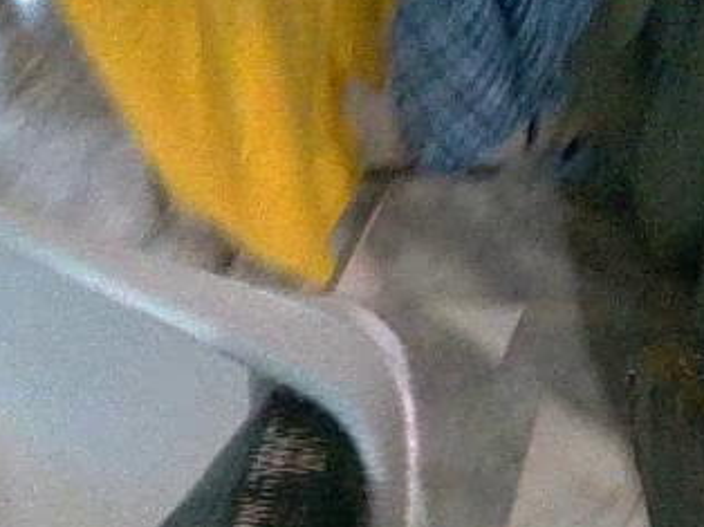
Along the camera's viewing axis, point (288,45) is 0.83 meters out.
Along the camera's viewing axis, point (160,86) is 0.77 meters out.
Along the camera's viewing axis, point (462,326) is 1.06 meters out.
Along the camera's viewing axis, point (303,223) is 0.92 meters out.
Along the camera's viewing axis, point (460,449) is 0.94 meters out.
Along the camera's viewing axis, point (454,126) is 0.68 meters out.
